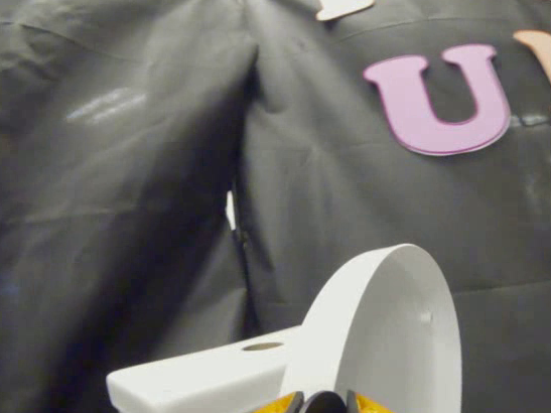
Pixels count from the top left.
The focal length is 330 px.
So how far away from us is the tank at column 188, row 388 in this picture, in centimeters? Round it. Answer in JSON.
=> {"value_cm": 17}
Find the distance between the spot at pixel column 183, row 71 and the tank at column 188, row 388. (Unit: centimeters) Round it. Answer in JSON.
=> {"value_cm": 72}
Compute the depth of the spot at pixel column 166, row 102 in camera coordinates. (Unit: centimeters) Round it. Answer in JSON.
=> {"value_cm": 62}
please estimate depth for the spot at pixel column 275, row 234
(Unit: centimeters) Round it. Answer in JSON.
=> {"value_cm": 68}
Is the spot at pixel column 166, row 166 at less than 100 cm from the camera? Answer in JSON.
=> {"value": true}
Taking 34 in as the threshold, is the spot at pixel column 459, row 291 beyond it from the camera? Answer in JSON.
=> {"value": false}
